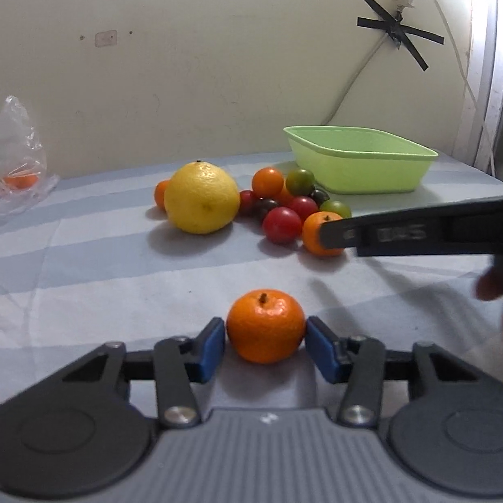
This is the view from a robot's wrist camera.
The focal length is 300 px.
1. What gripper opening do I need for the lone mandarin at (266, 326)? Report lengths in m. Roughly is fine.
0.04
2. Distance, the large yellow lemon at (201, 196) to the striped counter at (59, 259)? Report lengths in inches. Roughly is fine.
6
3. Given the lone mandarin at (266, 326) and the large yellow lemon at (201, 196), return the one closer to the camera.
lone mandarin
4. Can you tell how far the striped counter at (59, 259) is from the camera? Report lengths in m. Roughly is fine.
0.22
